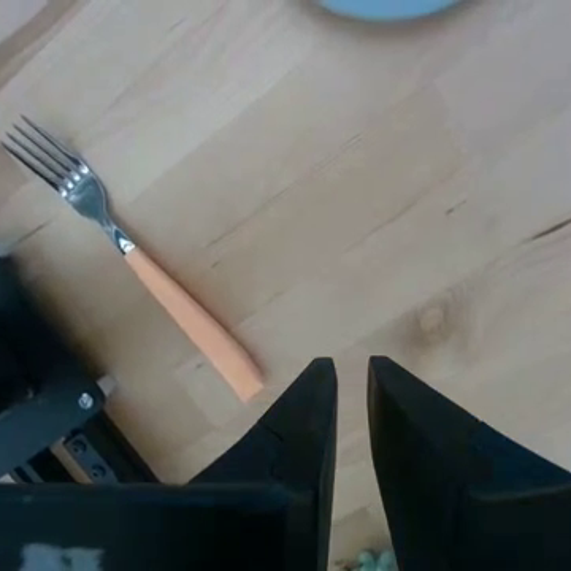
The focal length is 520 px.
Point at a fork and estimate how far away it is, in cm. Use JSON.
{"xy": [56, 164], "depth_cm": 29.1}
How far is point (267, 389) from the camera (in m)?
0.307
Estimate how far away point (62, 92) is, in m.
0.283
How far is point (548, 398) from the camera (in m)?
0.283
